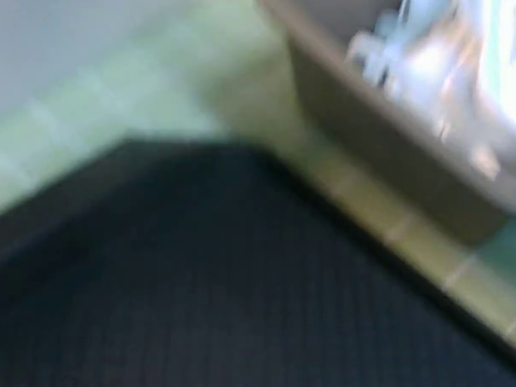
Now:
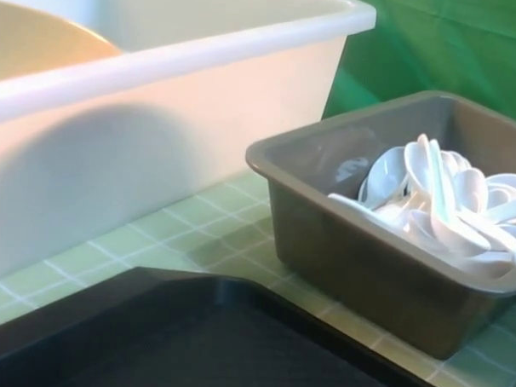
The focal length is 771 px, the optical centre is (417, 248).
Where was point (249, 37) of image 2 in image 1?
out of view
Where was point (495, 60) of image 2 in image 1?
out of view
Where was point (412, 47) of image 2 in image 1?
out of view
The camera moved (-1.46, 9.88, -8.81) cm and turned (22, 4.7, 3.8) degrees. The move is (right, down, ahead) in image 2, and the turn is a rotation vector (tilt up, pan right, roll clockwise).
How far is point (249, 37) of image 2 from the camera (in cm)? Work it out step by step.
Same point in image 1: out of view, so can't triangulate
Estimated depth ≈ 55.0 cm
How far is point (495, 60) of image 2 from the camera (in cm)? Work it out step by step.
Same point in image 1: out of view, so can't triangulate
Estimated depth ≈ 73.7 cm
